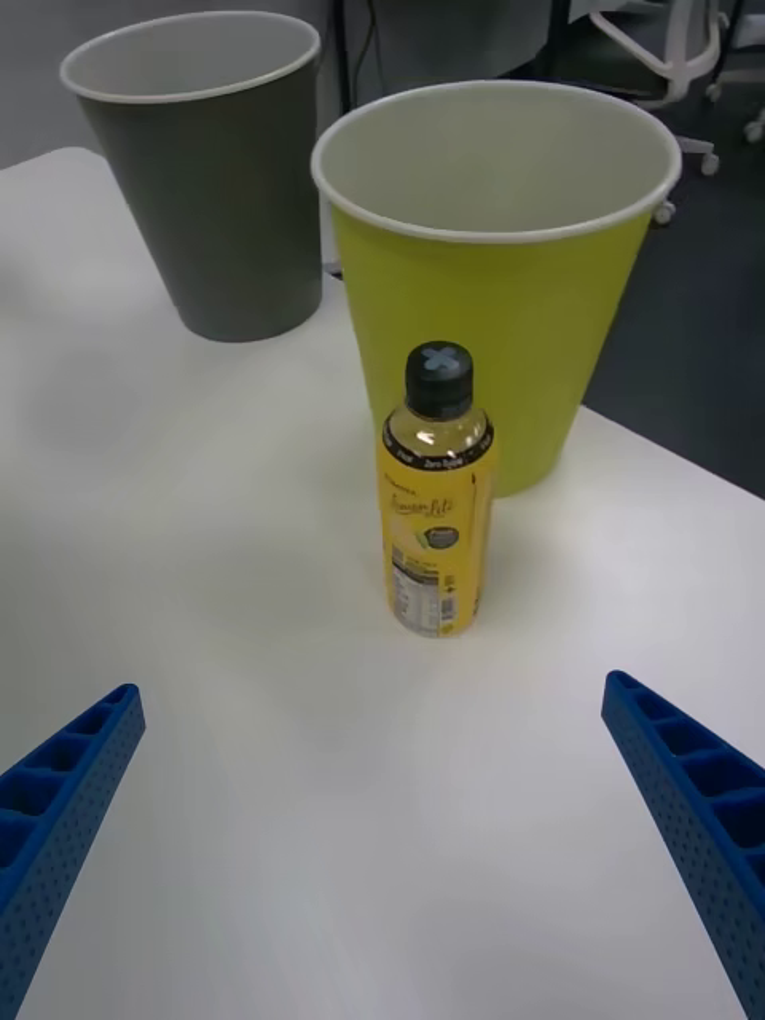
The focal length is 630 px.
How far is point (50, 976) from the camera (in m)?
0.31
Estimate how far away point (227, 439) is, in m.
0.55
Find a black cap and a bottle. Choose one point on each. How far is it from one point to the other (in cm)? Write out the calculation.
Black cap: at (439, 380), depth ≈ 27.0 cm
Bottle: at (437, 462), depth ≈ 29.3 cm
Gap in the image plane ≈ 3.4 cm
Depth gap = 29.3 − 27.0 = 2.3 cm
Straight-line distance = √(gap in the image plane² + depth gap²) = √(3.4² + 2.3²) = 4.1 cm
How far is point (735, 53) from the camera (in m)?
2.86
